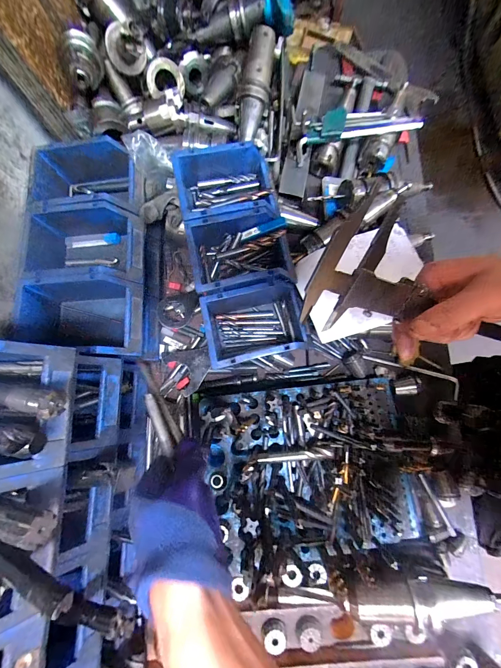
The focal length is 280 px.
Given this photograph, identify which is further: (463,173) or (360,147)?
(463,173)

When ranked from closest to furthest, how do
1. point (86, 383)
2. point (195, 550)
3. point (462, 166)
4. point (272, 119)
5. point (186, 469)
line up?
point (195, 550) → point (186, 469) → point (86, 383) → point (272, 119) → point (462, 166)

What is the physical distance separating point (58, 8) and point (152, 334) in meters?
0.540

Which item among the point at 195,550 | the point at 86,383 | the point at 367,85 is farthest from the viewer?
the point at 367,85

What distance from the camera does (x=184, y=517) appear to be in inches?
7.87

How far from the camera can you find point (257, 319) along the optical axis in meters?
0.447

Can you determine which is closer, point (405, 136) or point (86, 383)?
point (86, 383)

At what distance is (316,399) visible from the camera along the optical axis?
16.23 inches

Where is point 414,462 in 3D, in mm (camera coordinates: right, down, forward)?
(257, 201, 432)

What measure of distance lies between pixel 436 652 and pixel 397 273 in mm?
508

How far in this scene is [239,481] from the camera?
0.383 meters

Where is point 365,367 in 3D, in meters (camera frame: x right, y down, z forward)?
(0.185, 0.054, 0.442)

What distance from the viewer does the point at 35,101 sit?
0.370 metres

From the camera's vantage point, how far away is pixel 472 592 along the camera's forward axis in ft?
1.100

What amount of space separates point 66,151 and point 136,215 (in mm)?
143

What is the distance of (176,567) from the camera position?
17.7cm

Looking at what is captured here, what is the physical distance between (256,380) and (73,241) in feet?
1.207

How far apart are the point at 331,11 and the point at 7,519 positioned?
198.7 centimetres

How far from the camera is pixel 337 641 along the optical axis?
1.180ft

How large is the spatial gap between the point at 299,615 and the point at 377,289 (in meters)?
0.430

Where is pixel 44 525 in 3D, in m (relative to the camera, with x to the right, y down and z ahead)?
(-0.148, 0.138, 0.199)

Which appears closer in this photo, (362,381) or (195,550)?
(195,550)

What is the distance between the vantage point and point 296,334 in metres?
0.426
